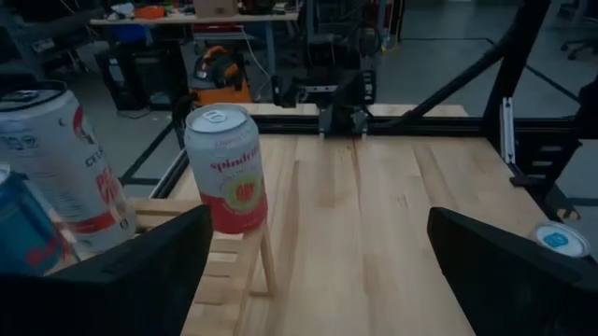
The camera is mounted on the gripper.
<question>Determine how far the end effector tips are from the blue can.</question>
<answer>The gap is 20.6 cm.</answer>
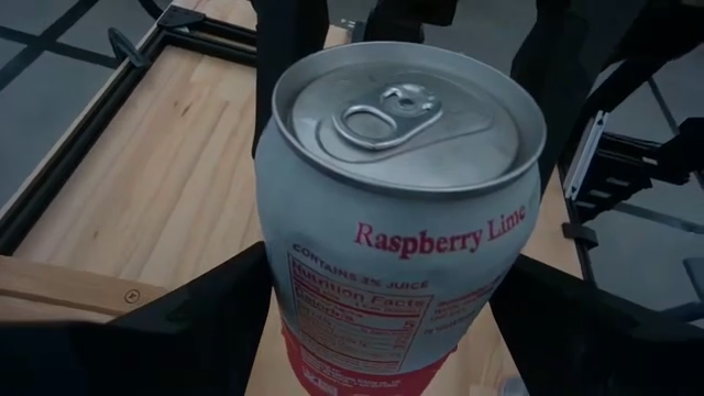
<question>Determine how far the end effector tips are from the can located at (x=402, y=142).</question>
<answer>The gap is 5.3 cm.</answer>
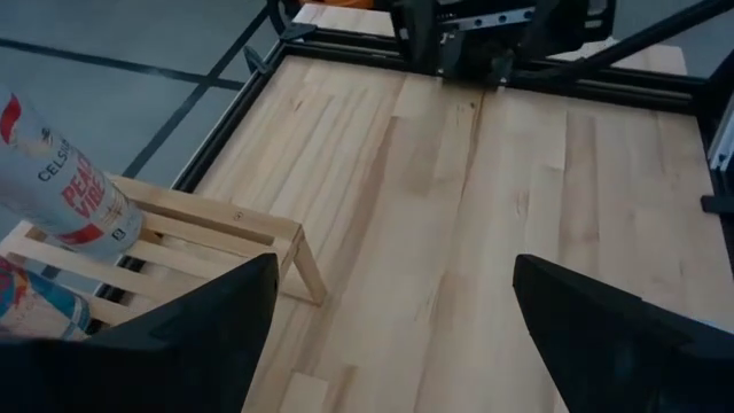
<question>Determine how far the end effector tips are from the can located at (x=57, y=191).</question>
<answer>The gap is 25.7 cm.</answer>
